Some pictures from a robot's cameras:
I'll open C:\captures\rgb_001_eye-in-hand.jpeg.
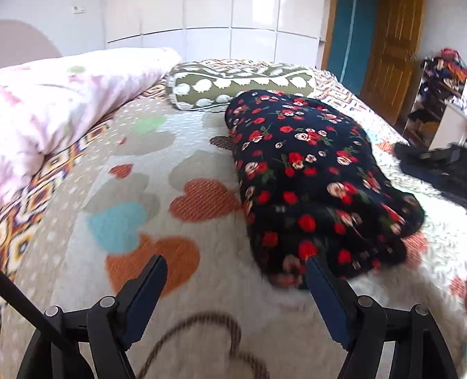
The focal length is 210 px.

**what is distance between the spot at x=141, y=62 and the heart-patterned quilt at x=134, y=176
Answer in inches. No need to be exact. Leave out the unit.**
22

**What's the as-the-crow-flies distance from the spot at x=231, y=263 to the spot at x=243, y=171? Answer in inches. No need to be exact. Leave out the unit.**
4

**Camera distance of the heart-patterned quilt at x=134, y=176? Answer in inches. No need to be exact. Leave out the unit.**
13

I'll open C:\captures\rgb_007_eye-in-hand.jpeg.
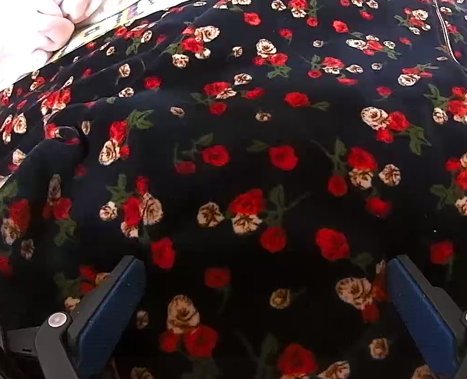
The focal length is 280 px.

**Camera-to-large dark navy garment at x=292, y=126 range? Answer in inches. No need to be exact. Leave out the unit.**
5

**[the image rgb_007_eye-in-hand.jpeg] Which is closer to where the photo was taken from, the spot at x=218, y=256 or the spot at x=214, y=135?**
spot at x=218, y=256

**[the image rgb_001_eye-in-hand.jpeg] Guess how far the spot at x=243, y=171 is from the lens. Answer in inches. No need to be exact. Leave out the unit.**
10

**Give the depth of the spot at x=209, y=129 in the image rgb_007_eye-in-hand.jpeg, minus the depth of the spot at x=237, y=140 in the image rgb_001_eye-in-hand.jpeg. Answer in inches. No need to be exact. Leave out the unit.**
-6

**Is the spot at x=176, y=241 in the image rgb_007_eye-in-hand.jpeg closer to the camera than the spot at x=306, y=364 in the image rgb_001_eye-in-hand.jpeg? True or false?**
true

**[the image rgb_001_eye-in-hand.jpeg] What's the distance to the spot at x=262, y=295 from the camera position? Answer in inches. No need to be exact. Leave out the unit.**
8

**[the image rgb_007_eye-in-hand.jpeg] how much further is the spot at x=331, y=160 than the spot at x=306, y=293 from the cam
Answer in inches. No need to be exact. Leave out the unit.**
1

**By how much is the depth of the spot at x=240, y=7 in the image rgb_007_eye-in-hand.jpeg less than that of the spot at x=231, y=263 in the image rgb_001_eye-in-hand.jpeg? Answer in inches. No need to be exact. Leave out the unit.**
2

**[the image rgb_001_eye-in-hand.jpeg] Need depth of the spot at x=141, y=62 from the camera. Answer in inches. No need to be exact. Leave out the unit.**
25

